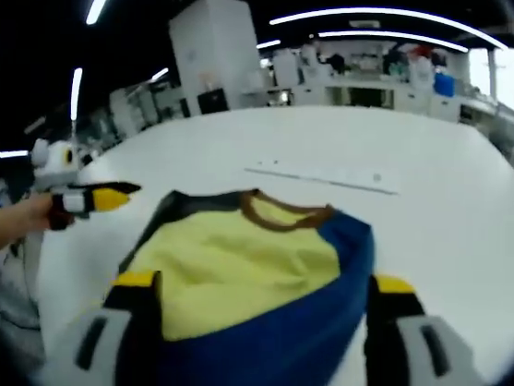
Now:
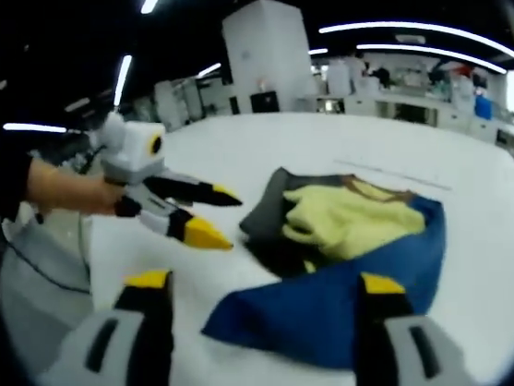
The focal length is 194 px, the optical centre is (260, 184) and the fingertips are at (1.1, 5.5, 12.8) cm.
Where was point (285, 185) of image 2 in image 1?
[170, 214]
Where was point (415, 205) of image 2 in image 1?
[331, 231]
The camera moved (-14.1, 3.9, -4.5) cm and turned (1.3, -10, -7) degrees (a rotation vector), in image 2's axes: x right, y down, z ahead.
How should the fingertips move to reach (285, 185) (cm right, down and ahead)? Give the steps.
Match in image 1: (170, 214)
Lens distortion: too large to triangulate
Depth ≈ 34.6 cm
Right of the camera = (x - centre x) * depth / focal length = (285 - 260) * 34.6 / 194 = 4.5 cm
Down from the camera = (y - centre y) * depth / focal length = (185 - 184) * 34.6 / 194 = 0.2 cm
From the fingertips = (right, down, depth) - fingertips = (4.5, 0.2, 34.6) - (1.1, 5.5, 12.8) = (3.4, -5.3, 21.8) cm
Between the fingers? no
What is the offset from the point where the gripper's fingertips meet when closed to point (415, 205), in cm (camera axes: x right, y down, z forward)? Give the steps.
Match in image 1: (331, 231)
Lens distortion: too large to triangulate
Depth ≈ 23.9 cm
Right of the camera ≈ 25.3 cm
Down from the camera ≈ 3.4 cm
From the fingertips = (right, down, depth) - fingertips = (25.3, 3.4, 23.9) - (1.1, 5.5, 12.8) = (24.2, -2.1, 11.1) cm
Between the fingers? no
